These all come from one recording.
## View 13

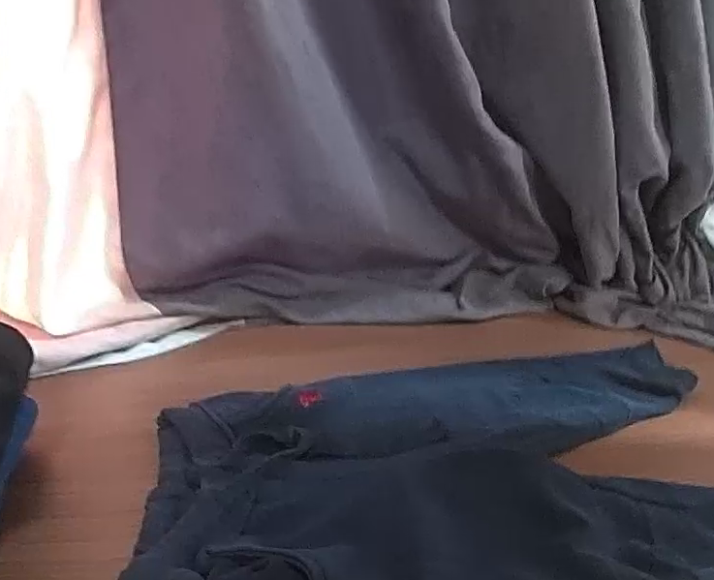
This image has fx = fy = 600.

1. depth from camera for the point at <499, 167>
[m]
The depth is 0.610m.
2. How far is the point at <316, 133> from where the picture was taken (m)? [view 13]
Somewhere near 0.551m.
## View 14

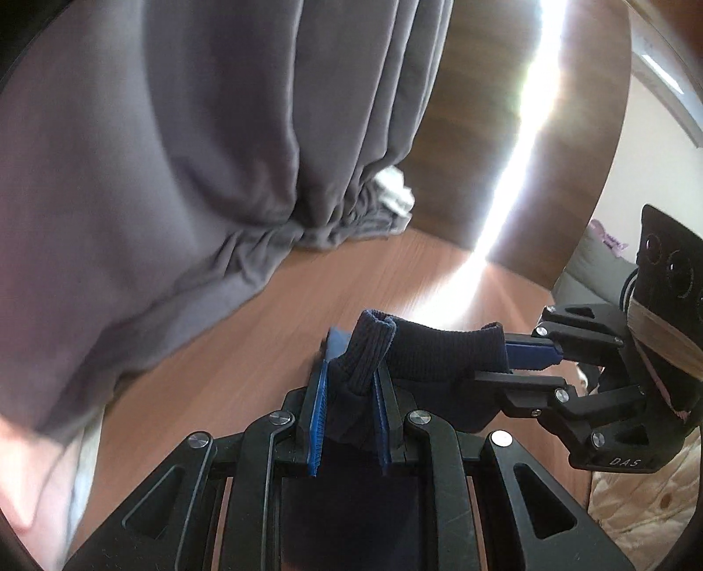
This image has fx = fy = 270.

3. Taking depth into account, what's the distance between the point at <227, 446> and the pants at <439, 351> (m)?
Roughly 0.089m.
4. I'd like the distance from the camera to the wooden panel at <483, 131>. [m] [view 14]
0.468m, roughly.
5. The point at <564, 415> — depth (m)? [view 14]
It's 0.077m away.
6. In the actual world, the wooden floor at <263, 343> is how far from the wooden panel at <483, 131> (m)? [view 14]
The distance is about 0.611m.
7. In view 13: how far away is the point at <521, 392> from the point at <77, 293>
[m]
Somewhere around 0.451m.
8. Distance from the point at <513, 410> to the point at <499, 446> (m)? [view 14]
roughly 0.040m
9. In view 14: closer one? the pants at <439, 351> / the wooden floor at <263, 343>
It looks like the pants is nearer.
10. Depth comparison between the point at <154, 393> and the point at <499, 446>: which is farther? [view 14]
The more distant is the point at <154, 393>.
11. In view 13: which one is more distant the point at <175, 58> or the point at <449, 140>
That's the point at <449, 140>.
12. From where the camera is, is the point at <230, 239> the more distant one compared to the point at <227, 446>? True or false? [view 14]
True.
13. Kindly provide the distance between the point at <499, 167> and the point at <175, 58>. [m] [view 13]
It comes to 0.332m.
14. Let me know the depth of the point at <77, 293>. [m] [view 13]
Around 0.581m.
